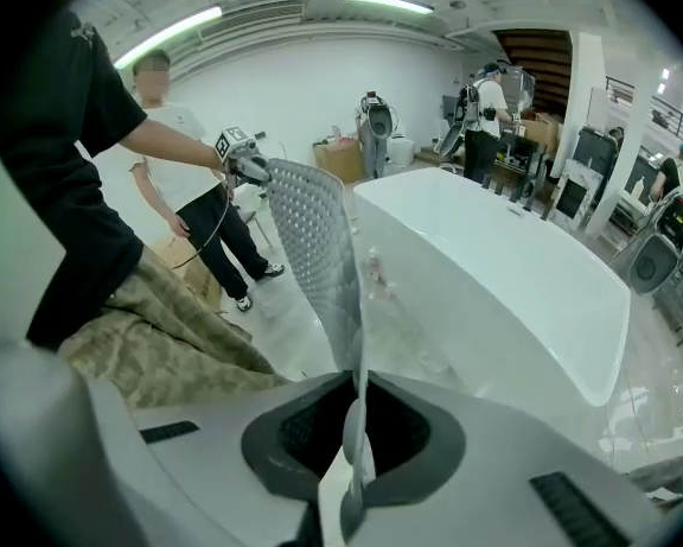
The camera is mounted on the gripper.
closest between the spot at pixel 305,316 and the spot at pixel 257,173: the spot at pixel 257,173
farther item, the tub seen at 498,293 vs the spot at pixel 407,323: the spot at pixel 407,323
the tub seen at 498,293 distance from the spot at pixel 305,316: 1063 millimeters
